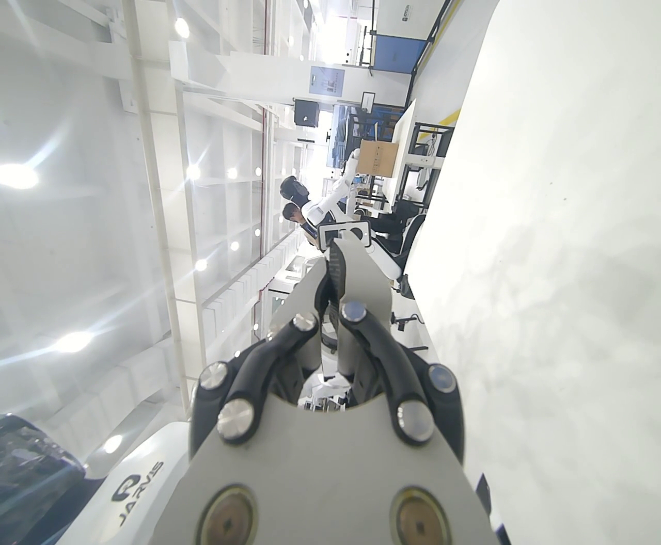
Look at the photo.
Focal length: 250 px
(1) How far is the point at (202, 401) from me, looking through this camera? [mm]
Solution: 64 mm
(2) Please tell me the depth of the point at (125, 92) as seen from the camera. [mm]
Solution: 2823 mm
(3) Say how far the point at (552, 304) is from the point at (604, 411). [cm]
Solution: 8.1 cm
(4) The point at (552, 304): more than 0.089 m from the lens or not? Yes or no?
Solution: yes
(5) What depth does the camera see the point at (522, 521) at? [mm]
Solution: 187 mm
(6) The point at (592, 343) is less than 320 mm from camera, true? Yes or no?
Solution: yes
